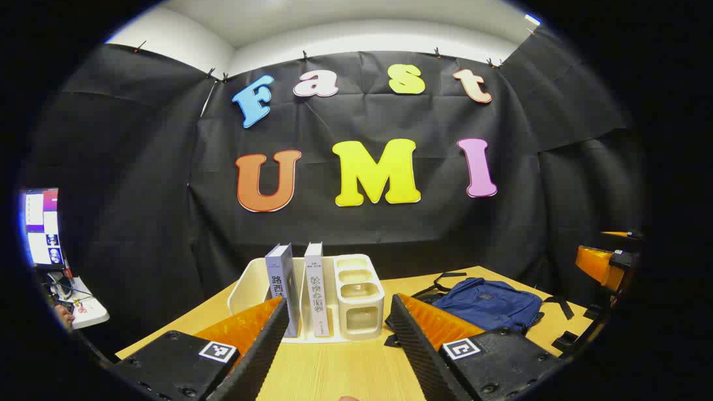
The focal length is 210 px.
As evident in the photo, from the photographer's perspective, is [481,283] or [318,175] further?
[318,175]

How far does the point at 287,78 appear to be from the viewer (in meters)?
0.876

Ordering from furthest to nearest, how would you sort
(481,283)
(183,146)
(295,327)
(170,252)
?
(183,146) → (170,252) → (481,283) → (295,327)

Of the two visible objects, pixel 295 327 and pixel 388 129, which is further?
pixel 388 129

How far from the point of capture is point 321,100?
85.3cm

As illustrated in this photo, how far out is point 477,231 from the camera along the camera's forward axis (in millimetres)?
778

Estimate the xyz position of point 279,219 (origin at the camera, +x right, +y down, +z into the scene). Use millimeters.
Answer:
(-307, 84, 783)

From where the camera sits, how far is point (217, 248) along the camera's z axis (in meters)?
0.757

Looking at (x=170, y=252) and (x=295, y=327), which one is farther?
(x=170, y=252)

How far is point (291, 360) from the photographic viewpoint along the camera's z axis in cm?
27.2

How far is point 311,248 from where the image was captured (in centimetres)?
45.0

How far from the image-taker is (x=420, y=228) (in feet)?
2.572

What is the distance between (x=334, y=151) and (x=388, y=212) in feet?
1.156

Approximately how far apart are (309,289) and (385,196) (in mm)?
537

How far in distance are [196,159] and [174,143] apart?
0.535 feet

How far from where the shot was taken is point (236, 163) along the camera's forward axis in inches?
31.65

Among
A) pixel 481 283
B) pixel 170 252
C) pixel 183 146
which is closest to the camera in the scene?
pixel 481 283

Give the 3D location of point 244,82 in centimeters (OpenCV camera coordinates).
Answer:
(-61.9, -79.5, 87.6)

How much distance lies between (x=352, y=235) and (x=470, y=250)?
0.525m

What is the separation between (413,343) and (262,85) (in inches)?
49.46

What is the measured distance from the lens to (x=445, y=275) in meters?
0.730

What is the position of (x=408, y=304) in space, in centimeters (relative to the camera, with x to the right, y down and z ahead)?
(3.9, 8.3, 12.7)

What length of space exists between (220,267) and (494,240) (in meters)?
1.259
